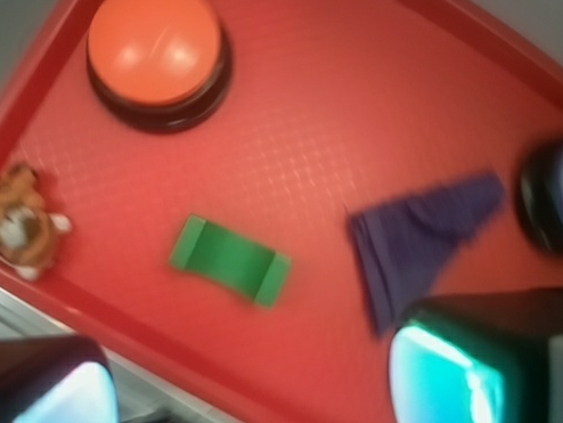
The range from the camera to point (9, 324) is 0.199 m.
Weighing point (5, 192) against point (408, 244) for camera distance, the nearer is point (5, 192).
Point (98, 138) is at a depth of 0.219 m.
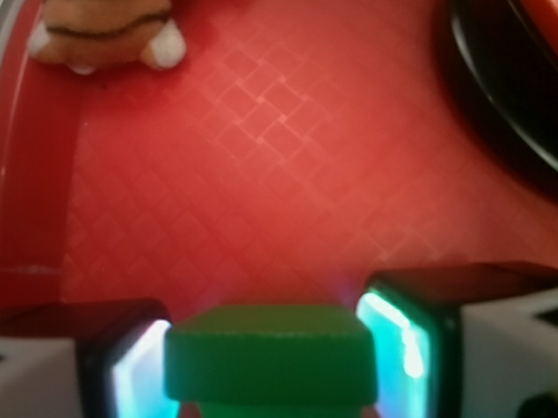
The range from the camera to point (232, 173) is 0.074 m.
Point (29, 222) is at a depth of 0.068 m.
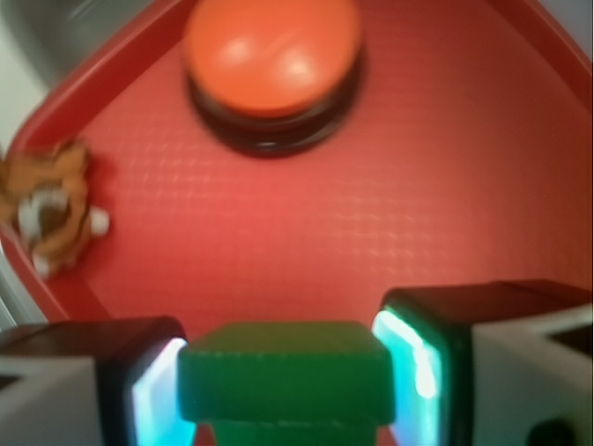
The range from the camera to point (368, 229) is 0.146 m.
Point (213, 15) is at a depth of 0.121 m.
